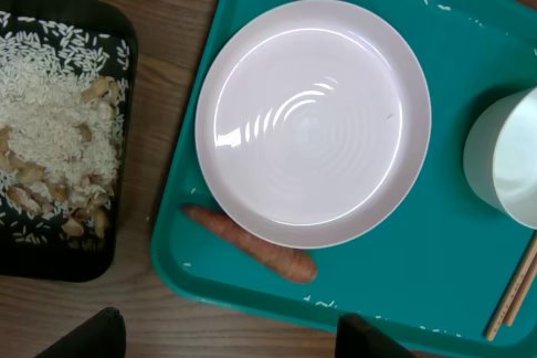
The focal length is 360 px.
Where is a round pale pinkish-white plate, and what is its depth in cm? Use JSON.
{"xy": [313, 108], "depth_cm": 28.5}
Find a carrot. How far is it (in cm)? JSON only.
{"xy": [286, 260], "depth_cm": 28.8}
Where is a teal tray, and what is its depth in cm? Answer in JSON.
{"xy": [421, 274], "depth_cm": 33.5}
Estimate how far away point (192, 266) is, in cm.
30.3
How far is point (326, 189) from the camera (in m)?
0.301
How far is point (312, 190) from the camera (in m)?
0.299
